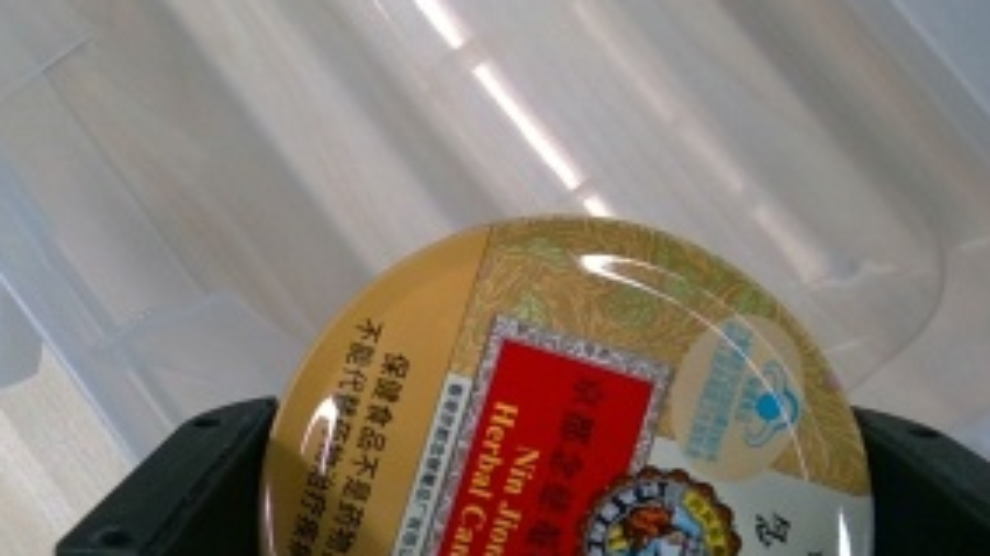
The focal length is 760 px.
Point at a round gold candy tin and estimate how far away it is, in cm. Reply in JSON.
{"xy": [571, 505], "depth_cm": 7.4}
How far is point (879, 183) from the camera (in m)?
0.218
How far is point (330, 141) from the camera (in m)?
0.217
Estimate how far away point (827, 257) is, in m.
0.216
